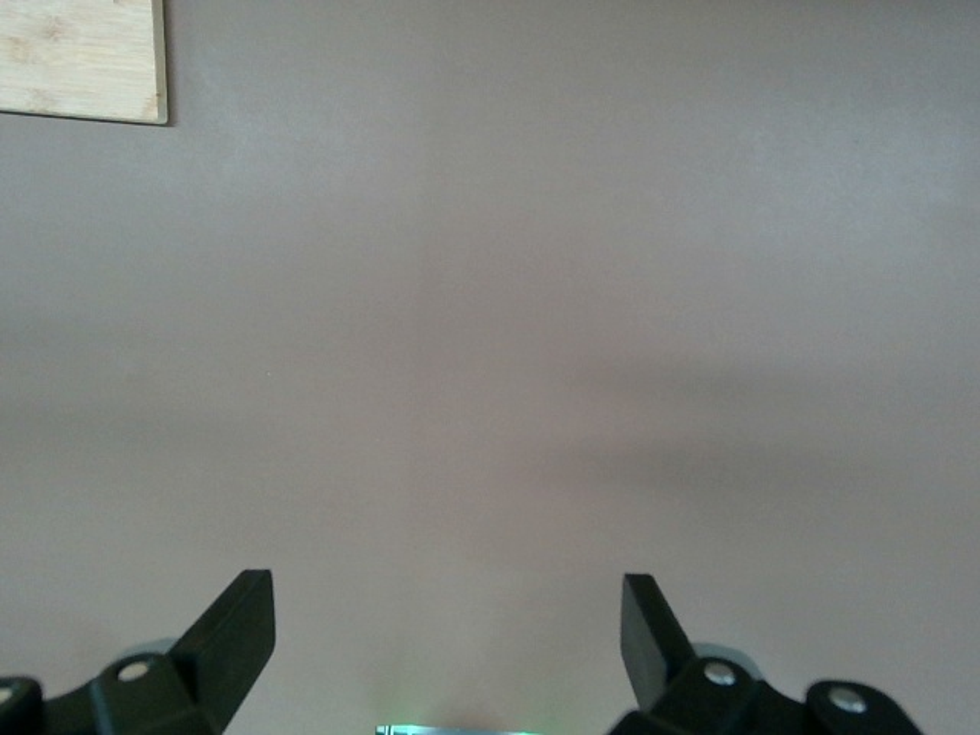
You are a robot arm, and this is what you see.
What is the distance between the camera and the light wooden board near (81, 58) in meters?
0.495 metres
